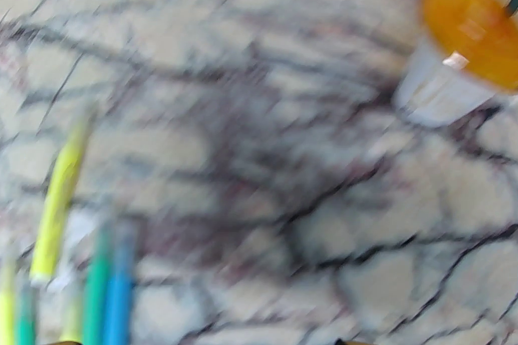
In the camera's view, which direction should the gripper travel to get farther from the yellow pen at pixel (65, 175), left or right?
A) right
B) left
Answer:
A) right
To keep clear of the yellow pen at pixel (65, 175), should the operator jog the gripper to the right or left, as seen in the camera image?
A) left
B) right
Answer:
B) right
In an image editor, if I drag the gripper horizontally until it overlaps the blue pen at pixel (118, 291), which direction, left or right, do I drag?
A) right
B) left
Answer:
B) left
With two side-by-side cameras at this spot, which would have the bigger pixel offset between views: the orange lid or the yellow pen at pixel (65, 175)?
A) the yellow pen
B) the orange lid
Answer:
B) the orange lid
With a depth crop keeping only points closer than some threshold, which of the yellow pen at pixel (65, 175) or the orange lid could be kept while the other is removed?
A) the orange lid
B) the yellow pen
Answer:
A) the orange lid
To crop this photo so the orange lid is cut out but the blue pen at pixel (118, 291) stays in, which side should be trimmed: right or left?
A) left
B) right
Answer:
B) right
